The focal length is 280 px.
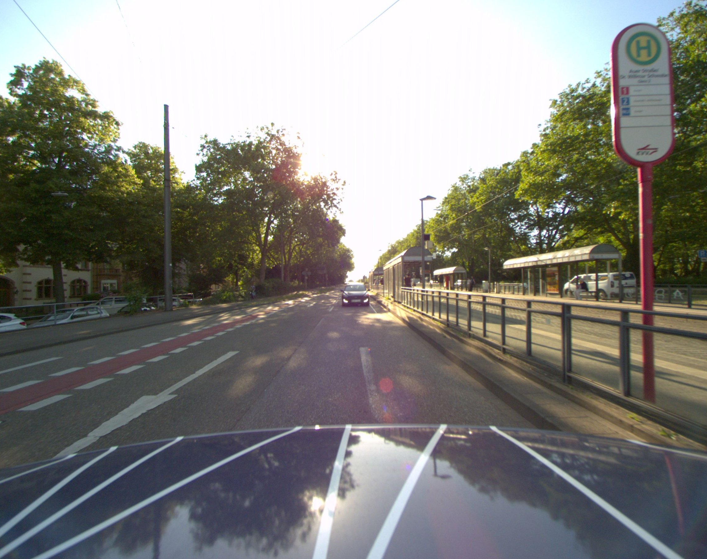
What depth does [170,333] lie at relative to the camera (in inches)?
398

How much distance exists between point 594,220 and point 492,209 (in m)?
10.5

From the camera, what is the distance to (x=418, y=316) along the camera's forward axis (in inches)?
438

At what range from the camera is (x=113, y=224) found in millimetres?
21040

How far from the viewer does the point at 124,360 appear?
657 cm

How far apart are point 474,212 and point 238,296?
125 feet

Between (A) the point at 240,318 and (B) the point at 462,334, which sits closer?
(B) the point at 462,334

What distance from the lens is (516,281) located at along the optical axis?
44.5 meters

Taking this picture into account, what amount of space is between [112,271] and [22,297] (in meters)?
10.4

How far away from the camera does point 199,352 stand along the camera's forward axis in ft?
23.5

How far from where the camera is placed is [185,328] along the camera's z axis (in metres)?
11.4

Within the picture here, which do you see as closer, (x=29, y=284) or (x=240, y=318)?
(x=240, y=318)

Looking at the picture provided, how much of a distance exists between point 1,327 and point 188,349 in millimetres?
9839

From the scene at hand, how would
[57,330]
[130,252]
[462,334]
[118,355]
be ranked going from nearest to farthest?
[462,334] < [118,355] < [57,330] < [130,252]

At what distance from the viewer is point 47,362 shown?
6.54 metres

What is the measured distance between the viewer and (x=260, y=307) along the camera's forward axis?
20.2m

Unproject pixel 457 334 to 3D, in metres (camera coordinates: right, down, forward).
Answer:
(2.69, 1.44, 7.30)

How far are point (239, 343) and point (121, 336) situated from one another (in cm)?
535

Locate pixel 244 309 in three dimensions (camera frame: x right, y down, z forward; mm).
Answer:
(-7393, 2054, 18798)

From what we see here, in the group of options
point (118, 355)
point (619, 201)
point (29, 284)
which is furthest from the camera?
point (29, 284)

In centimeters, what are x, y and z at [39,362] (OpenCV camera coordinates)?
(-756, 201, 660)

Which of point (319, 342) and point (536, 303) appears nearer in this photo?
point (319, 342)

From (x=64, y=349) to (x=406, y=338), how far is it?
974 centimetres
